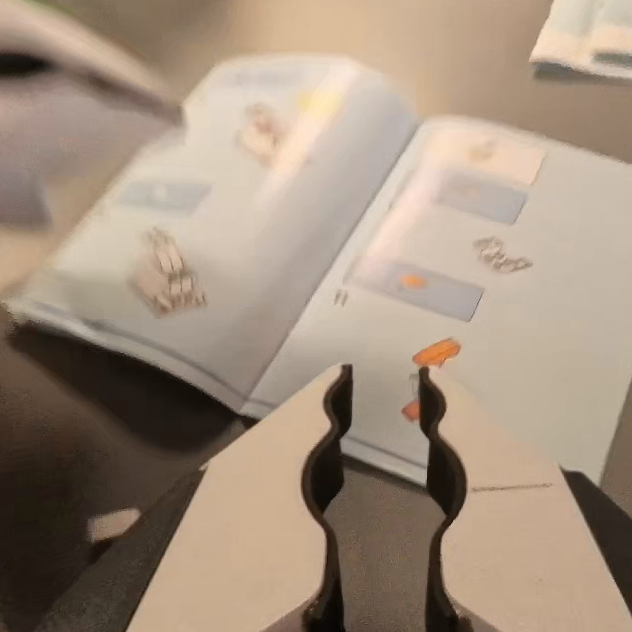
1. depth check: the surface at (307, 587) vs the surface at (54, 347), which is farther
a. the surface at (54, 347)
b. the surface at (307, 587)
a
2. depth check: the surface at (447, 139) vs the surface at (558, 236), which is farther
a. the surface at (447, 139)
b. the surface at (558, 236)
a
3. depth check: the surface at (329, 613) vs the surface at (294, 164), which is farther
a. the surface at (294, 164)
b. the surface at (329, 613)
a
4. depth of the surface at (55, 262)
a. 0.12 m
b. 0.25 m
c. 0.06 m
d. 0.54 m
b
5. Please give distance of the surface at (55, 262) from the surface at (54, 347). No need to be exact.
0.04 m
